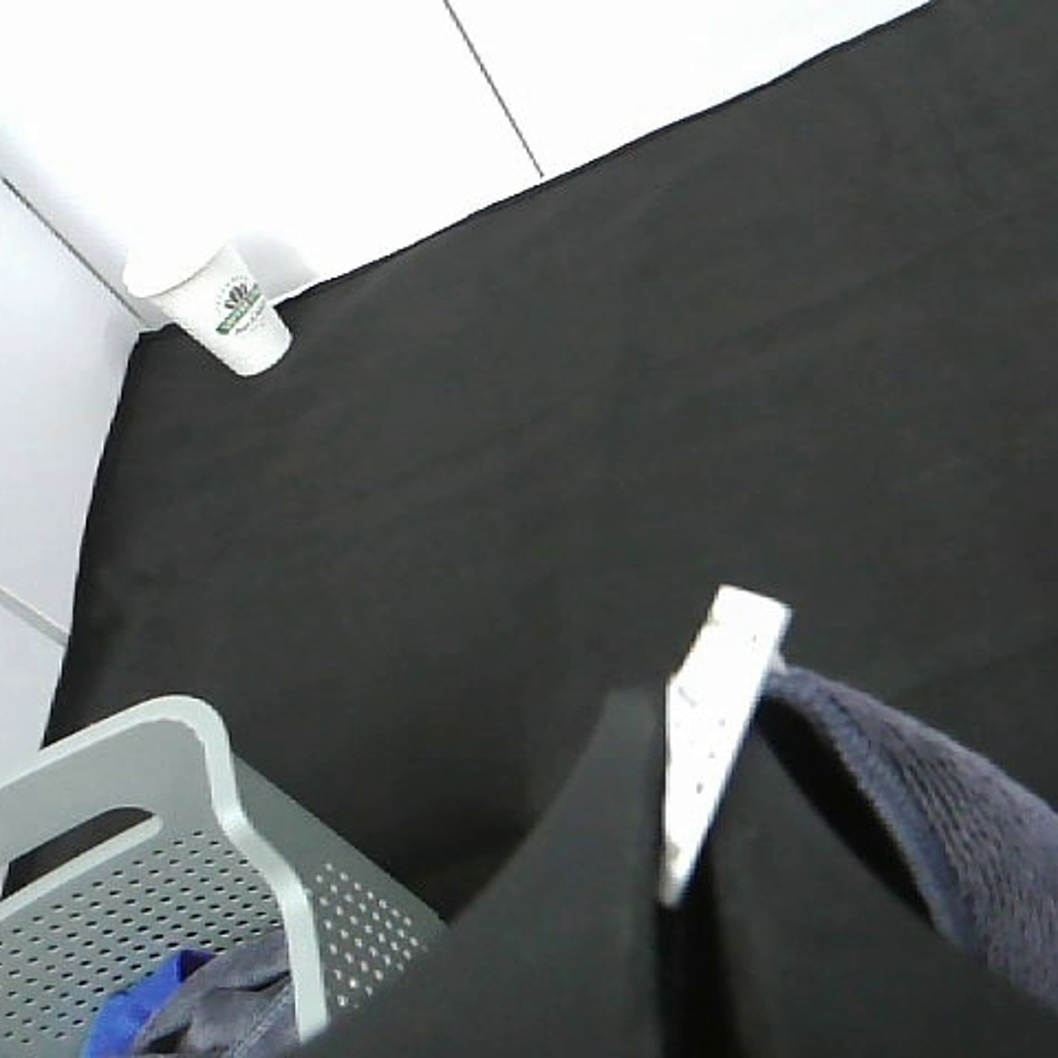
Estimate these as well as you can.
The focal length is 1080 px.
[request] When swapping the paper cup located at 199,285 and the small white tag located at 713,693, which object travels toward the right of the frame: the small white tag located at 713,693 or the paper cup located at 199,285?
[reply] The paper cup.
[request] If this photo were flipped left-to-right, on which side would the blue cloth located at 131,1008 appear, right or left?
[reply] Right.
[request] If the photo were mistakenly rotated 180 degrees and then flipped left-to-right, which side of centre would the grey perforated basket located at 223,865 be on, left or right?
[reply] Left.
